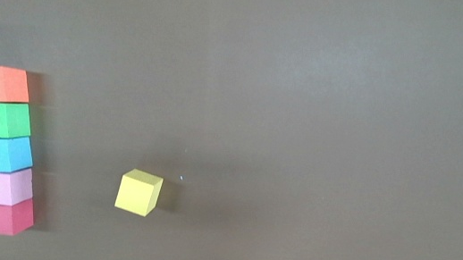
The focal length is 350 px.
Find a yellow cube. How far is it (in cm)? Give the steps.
Location: (138, 190)
Edge pixels: (132, 212), (145, 172)
Apparent size = sqrt((145 - 132)^2 + (212 - 172)^2) = 42 px
Actual size ≈ 7.9 cm
Depth = focal length * actual size / apparent size = 350 * 7.9 / 42 = 65.8 cm
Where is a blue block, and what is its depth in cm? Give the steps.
Location: (0, 155)
Edge pixels: (3, 138), (5, 172)
Apparent size = sqrt((5 - 3)^2 + (172 - 138)^2) = 34 px
Actual size ≈ 6.0 cm
Depth = focal length * actual size / apparent size = 350 * 6.0 / 34 = 61.8 cm
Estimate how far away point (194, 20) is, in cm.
62.4
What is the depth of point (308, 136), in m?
0.66
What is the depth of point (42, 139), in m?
0.68
